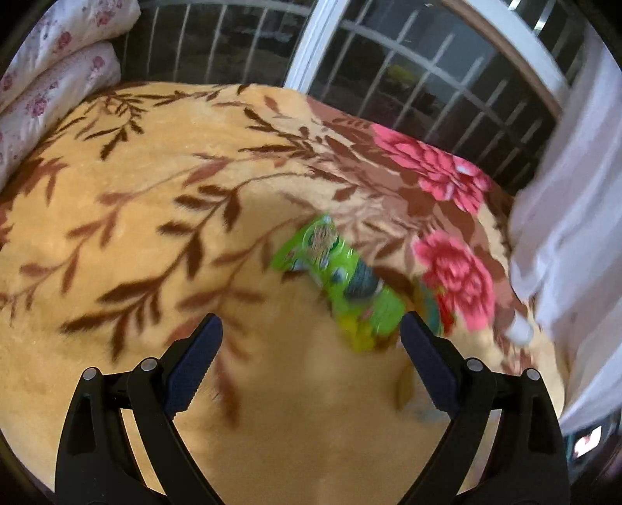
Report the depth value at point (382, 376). 0.201 meters.
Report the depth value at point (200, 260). 0.199 meters.
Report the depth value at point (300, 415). 0.151 meters.
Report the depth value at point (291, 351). 0.189 meters.
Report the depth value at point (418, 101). 0.518 meters.
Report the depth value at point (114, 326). 0.134 meters.
